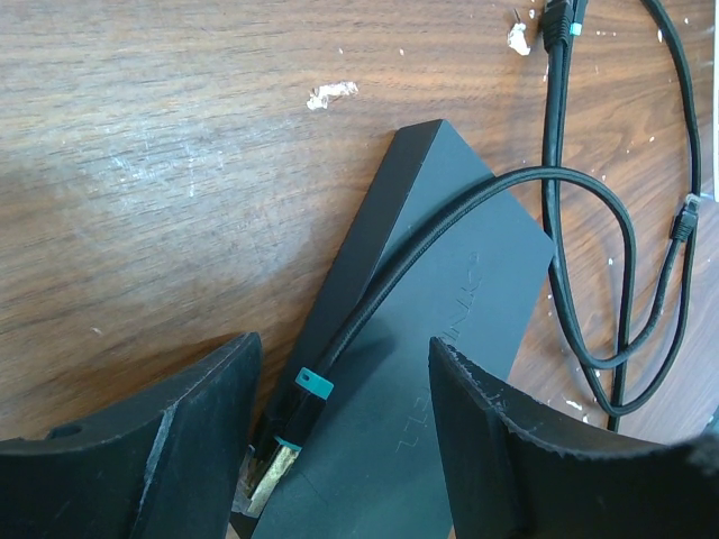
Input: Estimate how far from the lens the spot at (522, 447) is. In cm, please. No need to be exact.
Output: roughly 6 centimeters
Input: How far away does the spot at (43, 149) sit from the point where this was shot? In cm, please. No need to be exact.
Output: roughly 11 centimeters
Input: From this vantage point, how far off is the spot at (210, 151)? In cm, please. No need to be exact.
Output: roughly 14 centimeters
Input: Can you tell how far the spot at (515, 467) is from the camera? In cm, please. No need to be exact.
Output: roughly 7 centimeters
